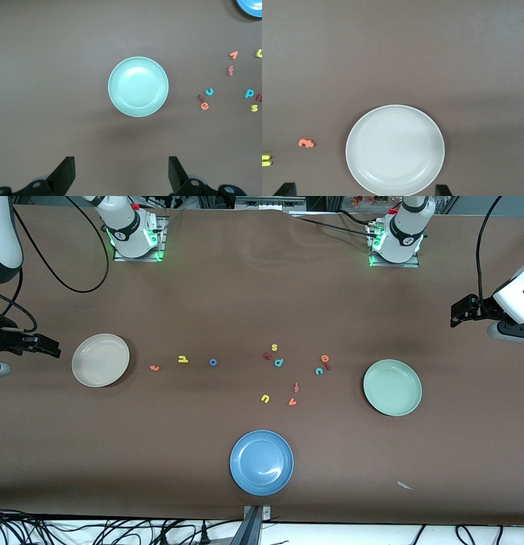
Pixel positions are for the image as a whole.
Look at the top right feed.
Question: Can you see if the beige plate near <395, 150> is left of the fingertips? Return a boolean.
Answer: false

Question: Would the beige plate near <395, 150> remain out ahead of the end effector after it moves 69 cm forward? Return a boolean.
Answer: false

